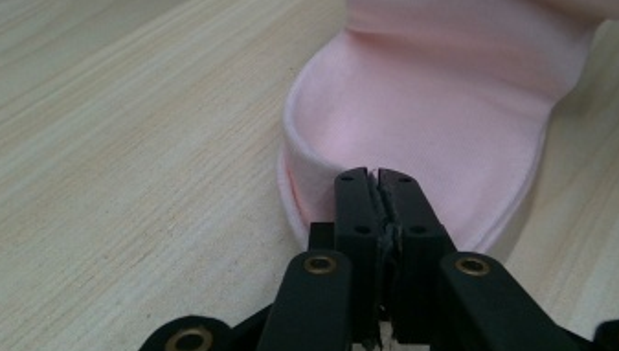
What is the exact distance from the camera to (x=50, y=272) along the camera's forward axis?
0.369 feet

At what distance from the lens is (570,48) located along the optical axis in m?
0.127

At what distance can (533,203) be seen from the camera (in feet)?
0.389

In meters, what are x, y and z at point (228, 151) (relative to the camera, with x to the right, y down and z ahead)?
(-0.027, -0.008, 0.135)

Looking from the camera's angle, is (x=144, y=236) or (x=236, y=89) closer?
(x=144, y=236)

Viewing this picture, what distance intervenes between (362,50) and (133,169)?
0.084 m

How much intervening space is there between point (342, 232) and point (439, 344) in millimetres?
26

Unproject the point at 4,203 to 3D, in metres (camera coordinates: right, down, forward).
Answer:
(-0.092, 0.008, 0.125)

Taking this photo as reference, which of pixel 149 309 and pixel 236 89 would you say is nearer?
pixel 149 309

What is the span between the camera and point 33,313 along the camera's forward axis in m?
0.107

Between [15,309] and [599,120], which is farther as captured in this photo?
[599,120]

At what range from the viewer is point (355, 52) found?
5.16 inches

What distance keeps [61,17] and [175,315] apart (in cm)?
14.4

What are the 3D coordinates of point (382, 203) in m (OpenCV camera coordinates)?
(0.017, 0.006, 0.089)

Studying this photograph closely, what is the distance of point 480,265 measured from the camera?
0.063m

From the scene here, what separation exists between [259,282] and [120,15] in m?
0.137

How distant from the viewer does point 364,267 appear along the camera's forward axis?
0.073 meters

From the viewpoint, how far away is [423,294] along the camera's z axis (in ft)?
0.232

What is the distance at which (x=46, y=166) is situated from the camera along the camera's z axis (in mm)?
133

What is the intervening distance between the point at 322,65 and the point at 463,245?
68mm

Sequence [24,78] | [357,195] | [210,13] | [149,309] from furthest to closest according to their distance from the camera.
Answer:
[210,13] > [24,78] > [149,309] > [357,195]

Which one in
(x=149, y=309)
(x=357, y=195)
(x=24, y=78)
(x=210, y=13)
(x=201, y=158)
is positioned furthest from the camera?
(x=210, y=13)

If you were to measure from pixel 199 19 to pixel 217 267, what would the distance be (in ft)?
0.375
